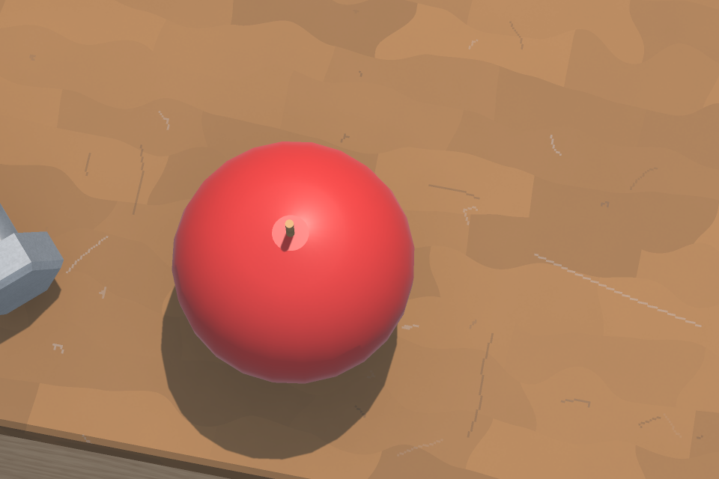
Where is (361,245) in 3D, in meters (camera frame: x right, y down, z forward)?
(0.001, 0.002, 0.495)

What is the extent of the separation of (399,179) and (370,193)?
66mm

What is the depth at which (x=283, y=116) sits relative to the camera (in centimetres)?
57.5

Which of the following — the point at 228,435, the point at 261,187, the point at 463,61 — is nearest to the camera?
the point at 261,187

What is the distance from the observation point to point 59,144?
57.2cm

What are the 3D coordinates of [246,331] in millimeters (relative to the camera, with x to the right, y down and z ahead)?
(-34, 28, 496)

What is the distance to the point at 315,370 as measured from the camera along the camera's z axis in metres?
0.508

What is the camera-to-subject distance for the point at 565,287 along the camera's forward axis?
0.560 meters

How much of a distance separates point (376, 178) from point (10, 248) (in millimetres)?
120

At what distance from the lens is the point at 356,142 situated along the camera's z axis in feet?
1.881

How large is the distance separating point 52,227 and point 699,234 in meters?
0.221

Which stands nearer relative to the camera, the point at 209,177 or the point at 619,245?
the point at 209,177

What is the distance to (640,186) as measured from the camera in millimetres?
570

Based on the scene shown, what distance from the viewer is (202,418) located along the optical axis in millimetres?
548

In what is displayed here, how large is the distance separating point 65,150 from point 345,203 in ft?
0.407

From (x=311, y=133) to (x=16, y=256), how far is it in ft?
0.366

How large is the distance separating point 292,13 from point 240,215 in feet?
0.385

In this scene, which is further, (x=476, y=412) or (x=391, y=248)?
(x=476, y=412)

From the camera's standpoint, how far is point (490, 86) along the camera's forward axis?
1.900 feet

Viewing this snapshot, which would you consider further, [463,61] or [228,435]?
[463,61]

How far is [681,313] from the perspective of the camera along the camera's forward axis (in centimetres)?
55.9

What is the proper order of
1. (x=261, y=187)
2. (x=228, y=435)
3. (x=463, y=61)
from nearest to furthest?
1. (x=261, y=187)
2. (x=228, y=435)
3. (x=463, y=61)

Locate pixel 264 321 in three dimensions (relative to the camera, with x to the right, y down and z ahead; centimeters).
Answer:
(-2.8, 2.4, 49.3)
